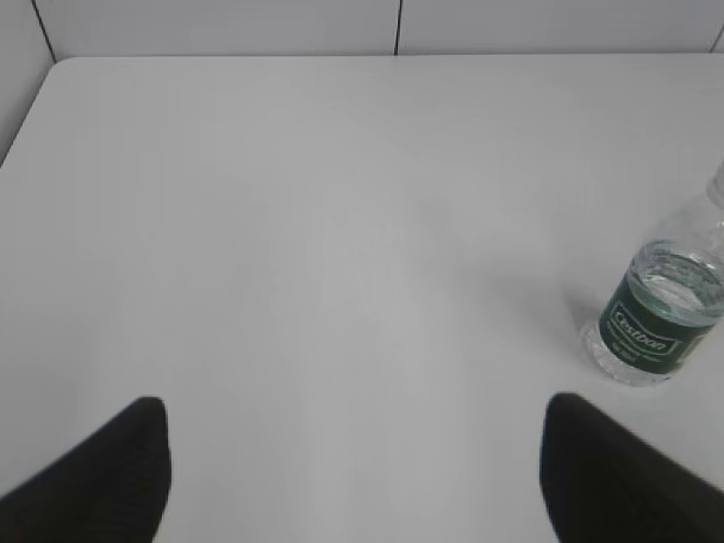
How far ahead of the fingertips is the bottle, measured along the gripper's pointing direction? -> About 223 mm.
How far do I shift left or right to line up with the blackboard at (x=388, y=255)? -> The camera can't see the blackboard from here.
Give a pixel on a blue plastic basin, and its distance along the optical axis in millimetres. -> I don't see a blue plastic basin.
